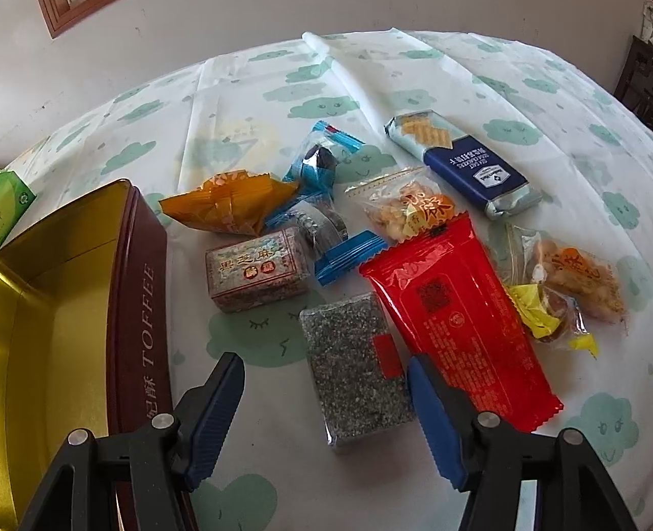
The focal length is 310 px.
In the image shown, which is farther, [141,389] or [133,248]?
[133,248]

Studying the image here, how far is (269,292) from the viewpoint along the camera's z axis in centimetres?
15.1

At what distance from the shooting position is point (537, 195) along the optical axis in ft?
0.607

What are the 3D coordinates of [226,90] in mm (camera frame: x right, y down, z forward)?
(-119, -211, 321)

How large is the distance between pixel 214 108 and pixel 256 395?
0.974ft

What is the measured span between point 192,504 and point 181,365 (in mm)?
74

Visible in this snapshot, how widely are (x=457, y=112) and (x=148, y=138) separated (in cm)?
32.4

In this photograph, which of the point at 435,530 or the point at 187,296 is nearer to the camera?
the point at 435,530

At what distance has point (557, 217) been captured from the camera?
0.604 ft

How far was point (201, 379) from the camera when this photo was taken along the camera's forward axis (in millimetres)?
143

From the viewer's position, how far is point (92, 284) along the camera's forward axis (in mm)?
182

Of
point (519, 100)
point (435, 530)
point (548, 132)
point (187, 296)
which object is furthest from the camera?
point (519, 100)

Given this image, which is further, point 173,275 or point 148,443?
point 173,275

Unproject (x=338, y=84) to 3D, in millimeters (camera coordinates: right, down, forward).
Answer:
(13, -197, 301)

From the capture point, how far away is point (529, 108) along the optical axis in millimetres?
274

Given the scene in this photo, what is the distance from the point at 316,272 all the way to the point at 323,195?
5.8 centimetres

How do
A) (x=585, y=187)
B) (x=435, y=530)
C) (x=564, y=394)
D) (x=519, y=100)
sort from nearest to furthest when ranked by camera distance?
(x=435, y=530)
(x=564, y=394)
(x=585, y=187)
(x=519, y=100)

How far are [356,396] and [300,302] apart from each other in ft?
0.215

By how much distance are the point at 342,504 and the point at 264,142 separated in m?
0.258

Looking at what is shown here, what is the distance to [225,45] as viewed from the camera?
0.876 metres

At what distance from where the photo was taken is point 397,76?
31.2 centimetres

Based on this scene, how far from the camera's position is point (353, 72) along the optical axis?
0.297 meters

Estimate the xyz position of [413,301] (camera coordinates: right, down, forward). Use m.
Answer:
(0.037, 0.015, 0.129)
